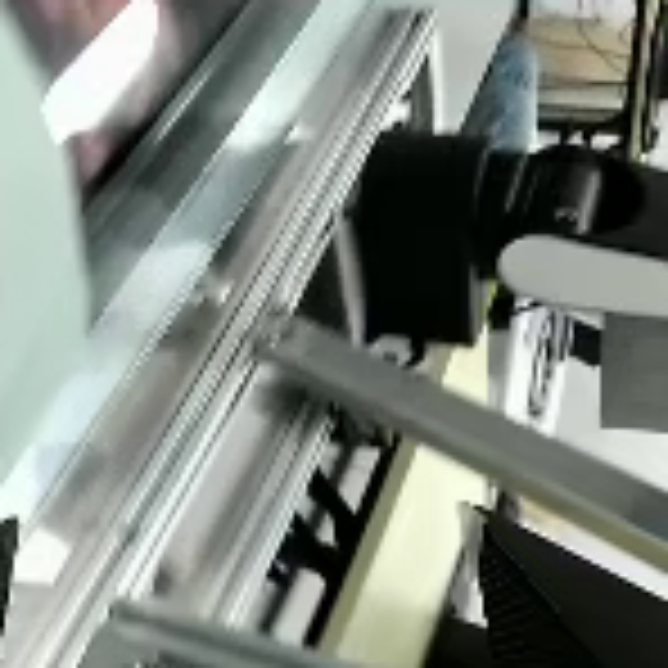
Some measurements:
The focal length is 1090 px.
Distance of the surface at 38,485 relative to the surface at 634,525?
About 23.2 cm apart.
Can you tell how far the surface at 634,525 is from the camera?
Somewhere near 43.3 cm.
Report the depth value at the surface at 200,78.
The camera is 52.0 cm from the surface at 200,78.
